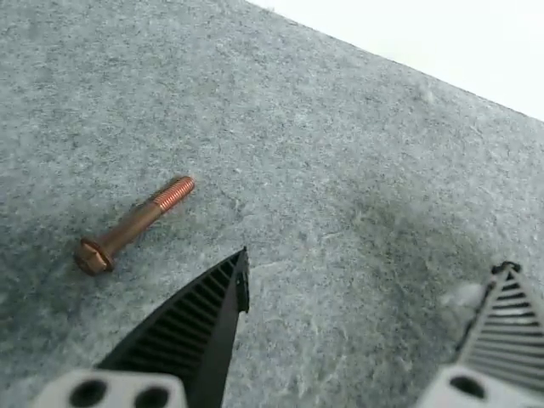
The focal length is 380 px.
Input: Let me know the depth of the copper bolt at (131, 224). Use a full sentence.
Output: Looking through the camera, the copper bolt at (131, 224) is about 0.194 meters away.
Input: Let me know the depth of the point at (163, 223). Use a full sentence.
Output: Looking through the camera, the point at (163, 223) is about 0.211 meters away.
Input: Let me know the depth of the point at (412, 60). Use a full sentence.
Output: Looking through the camera, the point at (412, 60) is about 0.370 meters away.
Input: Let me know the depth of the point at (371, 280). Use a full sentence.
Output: Looking through the camera, the point at (371, 280) is about 0.239 meters away.
